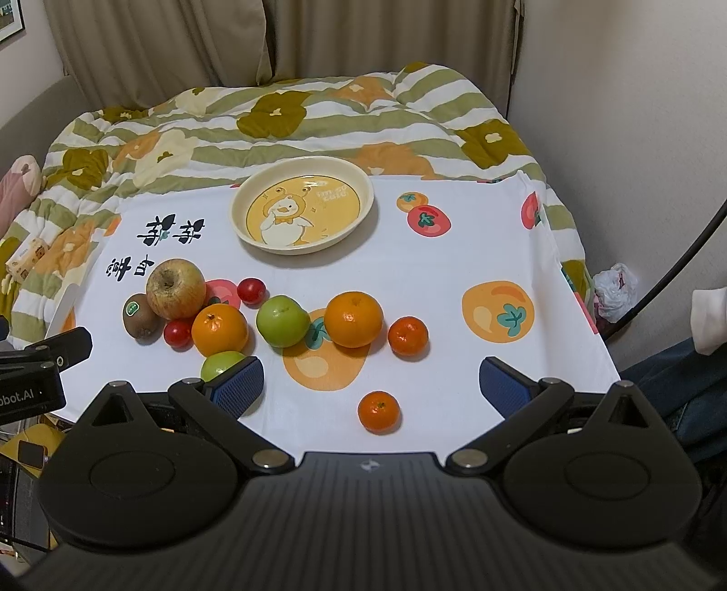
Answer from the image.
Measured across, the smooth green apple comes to 53 millimeters.
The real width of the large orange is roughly 59 millimeters.
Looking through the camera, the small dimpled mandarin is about 278 millimeters away.
